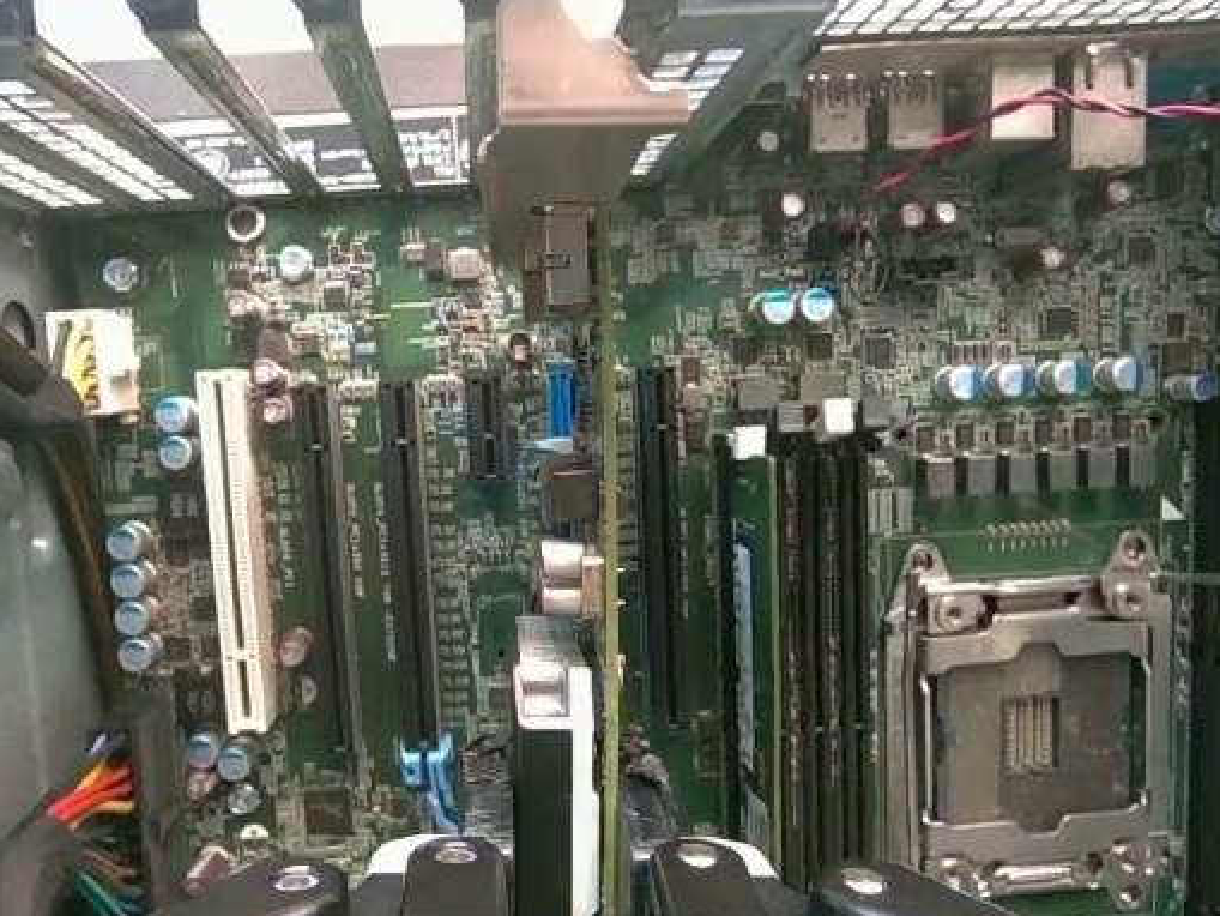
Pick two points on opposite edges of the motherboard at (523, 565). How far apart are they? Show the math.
Actual span ~ 27.4 cm
Opposite edges: (116, 565), (1199, 565)
Apparent span = 1199 - 116 = 1083 px
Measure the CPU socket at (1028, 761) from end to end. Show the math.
Actual span ~ 8.4 cm
Opposite edges: (1028, 579), (1028, 893)
Apparent span = 893 - 579 = 314 px
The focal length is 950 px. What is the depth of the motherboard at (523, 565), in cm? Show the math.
Depth = focal length * actual span / apparent span = 950 * 27.4 / 1083 = 24.0 cm
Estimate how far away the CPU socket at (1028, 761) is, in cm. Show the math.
Depth = focal length * actual span / apparent span = 950 * 8.4 / 314 = 25.4 cm
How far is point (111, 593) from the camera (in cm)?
23.0
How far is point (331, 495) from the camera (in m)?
0.227
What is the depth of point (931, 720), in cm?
24.1
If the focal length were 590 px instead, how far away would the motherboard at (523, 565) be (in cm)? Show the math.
Depth = focal length * actual span / apparent span = 590 * 27.4 / 1083 = 14.9 cm
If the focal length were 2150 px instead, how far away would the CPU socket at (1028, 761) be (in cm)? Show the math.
Depth = focal length * actual span / apparent span = 2150 * 8.4 / 314 = 57.5 cm
